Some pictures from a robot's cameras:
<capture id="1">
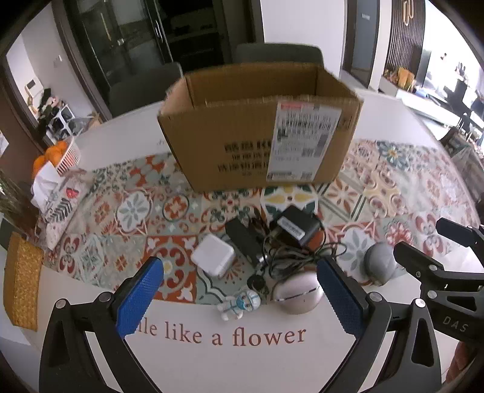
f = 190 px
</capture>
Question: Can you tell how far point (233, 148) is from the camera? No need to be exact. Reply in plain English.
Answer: Approximately 22 centimeters.

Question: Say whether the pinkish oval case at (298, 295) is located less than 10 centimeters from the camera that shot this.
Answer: nope

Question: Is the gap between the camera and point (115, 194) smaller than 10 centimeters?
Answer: nope

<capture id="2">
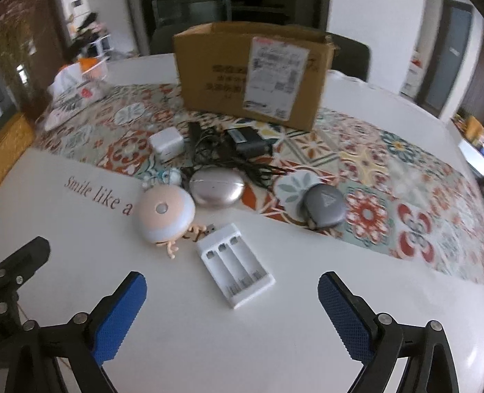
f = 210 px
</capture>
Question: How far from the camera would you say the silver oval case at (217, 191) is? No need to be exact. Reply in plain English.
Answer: Somewhere near 23 centimeters.

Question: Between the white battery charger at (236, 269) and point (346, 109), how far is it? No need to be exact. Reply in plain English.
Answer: About 41 centimeters apart.

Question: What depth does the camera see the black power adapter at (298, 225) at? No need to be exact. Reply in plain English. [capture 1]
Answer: I'd estimate 22 centimeters.

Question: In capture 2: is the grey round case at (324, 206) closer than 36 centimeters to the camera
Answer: yep

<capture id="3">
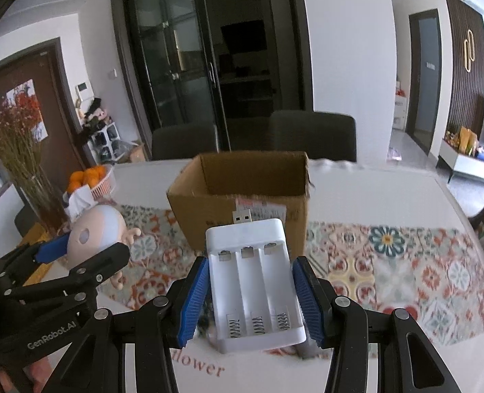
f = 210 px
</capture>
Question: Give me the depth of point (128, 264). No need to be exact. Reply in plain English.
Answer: I'd estimate 42 centimeters.

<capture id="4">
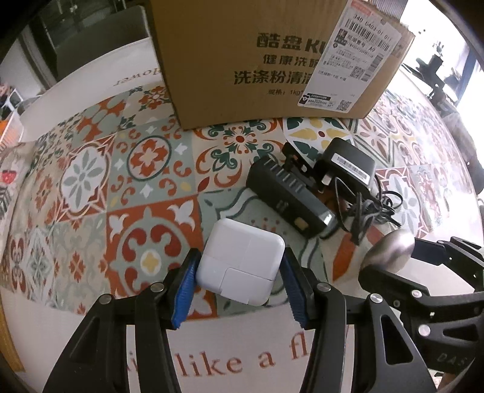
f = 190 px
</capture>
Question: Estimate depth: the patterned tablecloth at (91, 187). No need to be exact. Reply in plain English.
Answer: Depth: 15 centimeters.

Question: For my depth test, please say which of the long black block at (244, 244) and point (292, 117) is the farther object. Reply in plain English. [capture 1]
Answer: That's the long black block at (244, 244).

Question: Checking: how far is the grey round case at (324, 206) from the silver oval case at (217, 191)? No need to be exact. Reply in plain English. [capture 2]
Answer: Around 12 centimeters, point to point.

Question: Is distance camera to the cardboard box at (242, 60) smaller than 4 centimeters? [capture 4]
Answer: nope

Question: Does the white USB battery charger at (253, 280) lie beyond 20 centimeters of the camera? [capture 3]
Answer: nope

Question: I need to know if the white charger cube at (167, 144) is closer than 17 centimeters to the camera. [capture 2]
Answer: nope

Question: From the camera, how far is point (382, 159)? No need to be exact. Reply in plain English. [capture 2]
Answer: 31 centimeters from the camera.

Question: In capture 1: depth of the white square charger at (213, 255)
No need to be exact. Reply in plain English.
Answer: Approximately 22 centimeters.

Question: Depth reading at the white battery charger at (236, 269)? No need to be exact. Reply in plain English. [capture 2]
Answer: I'd say 20 centimeters.

